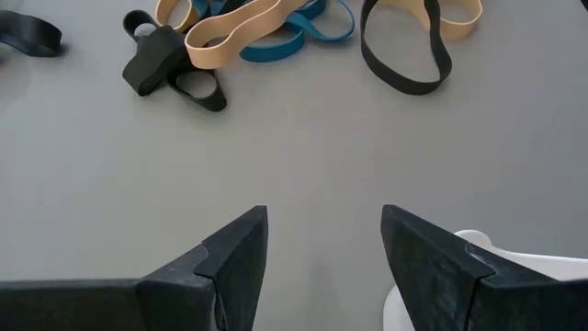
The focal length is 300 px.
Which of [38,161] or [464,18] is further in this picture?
[464,18]

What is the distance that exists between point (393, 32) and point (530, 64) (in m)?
0.109

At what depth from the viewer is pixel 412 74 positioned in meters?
0.232

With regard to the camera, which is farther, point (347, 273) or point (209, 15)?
point (209, 15)

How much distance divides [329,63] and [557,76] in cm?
17.6

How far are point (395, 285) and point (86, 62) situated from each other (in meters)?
0.290

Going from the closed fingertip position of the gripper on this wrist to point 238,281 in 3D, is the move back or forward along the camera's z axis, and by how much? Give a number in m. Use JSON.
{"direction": "back", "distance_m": 0.038}

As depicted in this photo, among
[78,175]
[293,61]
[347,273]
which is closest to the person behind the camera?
[347,273]

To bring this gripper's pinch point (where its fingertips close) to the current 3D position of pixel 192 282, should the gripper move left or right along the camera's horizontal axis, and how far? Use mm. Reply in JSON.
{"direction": "left", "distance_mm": 30}

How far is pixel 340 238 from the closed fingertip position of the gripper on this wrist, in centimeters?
7.8

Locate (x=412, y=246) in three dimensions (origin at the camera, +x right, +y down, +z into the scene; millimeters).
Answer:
(32, 22, 82)

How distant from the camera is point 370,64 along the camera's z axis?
9.17 inches

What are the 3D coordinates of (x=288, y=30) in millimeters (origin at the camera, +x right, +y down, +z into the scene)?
(-7, -117, 253)

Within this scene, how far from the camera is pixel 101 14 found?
27.0 centimetres

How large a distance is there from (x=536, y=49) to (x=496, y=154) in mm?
111

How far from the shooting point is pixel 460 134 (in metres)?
0.209

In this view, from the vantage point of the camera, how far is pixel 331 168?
0.201 metres

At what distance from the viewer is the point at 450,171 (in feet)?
0.649

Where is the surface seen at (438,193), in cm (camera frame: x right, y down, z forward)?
(9.2, 1.6, 19.2)

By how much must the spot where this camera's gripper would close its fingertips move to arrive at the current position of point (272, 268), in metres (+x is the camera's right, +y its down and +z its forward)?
(-0.024, 0.040, 0.066)

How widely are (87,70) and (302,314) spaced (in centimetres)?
25.1

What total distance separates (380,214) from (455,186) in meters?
0.054

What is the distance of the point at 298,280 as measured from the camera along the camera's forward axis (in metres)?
0.172

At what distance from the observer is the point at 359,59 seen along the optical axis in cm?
24.0

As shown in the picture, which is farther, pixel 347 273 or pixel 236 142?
pixel 236 142

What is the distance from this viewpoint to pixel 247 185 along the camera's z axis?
19.7 cm

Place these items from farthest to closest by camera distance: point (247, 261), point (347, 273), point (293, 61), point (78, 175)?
point (293, 61) → point (78, 175) → point (347, 273) → point (247, 261)
